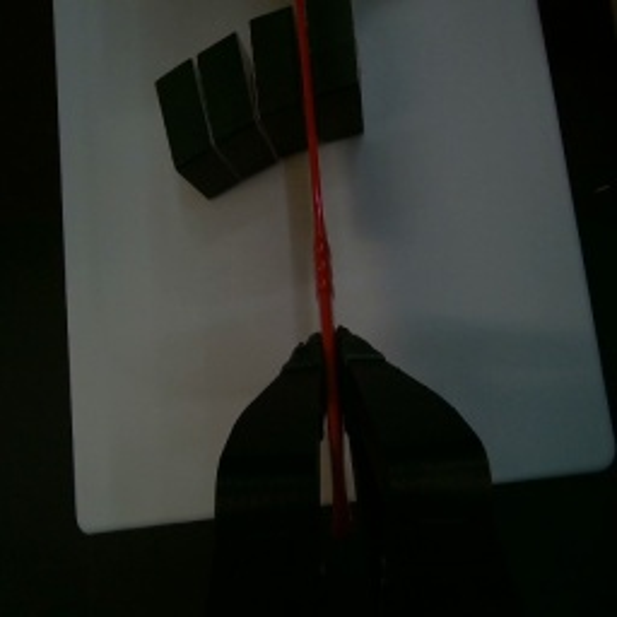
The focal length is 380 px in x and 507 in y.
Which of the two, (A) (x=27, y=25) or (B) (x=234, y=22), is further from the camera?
(A) (x=27, y=25)

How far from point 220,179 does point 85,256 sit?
0.094 m

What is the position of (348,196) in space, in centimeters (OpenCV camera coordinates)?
(1.9, -4.3, 19.1)

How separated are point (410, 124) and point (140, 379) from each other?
0.571 ft

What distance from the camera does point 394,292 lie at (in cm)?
18.3

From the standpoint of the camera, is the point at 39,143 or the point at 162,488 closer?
the point at 162,488

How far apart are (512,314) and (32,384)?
26.2 centimetres

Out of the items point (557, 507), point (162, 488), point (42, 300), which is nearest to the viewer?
point (557, 507)

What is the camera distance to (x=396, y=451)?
7.3 centimetres

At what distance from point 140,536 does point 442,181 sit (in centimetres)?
20.6

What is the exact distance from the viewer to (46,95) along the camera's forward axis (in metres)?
0.235

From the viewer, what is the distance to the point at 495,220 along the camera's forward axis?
0.177m

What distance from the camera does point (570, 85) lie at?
0.578 feet

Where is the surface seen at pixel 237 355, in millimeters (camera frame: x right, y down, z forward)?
(-38, 18, 195)

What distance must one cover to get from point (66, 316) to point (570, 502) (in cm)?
26.8

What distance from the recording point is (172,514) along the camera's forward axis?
19.5 cm

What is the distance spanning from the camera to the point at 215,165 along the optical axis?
17.6 cm

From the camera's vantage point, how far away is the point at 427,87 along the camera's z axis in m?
0.188

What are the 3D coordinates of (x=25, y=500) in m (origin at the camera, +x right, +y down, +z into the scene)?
(-0.163, 0.082, 0.213)

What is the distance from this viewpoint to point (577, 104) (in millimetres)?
175

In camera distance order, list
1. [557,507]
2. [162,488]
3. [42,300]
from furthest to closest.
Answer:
[42,300] > [162,488] > [557,507]

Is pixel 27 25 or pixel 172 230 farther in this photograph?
pixel 27 25

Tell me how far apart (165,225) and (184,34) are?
0.280ft
